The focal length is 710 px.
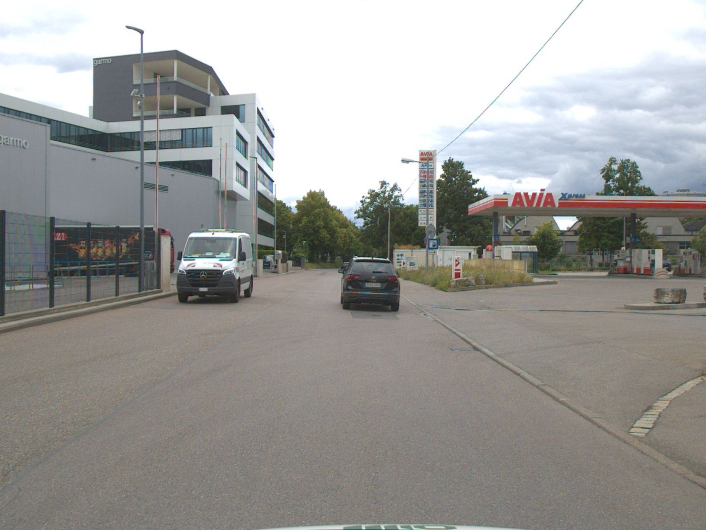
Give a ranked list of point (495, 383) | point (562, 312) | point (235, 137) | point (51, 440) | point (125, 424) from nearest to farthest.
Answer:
point (51, 440)
point (125, 424)
point (495, 383)
point (562, 312)
point (235, 137)

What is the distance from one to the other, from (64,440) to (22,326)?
943 centimetres

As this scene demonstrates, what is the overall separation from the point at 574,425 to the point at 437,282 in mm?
30224

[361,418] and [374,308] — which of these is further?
[374,308]

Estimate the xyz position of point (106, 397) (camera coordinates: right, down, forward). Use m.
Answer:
(-2.68, 1.37, 7.77)

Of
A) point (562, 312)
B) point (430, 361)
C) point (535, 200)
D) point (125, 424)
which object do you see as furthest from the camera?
point (535, 200)

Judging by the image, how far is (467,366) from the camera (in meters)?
10.9

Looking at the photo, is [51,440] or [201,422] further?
[201,422]

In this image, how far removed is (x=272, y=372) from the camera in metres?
9.91

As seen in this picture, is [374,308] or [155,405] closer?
[155,405]

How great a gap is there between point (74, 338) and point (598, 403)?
934 centimetres

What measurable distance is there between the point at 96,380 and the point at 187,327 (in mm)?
6466

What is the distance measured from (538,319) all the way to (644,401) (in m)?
10.9

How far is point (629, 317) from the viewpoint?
1877cm

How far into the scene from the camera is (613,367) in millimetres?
10594

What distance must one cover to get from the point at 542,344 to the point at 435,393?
5.38m

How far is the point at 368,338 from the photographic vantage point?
14.5 m

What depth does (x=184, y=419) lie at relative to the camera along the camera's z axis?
6791mm

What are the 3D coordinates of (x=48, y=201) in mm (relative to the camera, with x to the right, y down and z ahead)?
(-19638, -3914, 46259)

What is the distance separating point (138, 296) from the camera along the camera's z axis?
78.4ft

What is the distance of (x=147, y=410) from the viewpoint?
281 inches

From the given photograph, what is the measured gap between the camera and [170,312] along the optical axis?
19.0 m

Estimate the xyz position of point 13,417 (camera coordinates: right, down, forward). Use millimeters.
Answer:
(-3246, 1387, 6872)
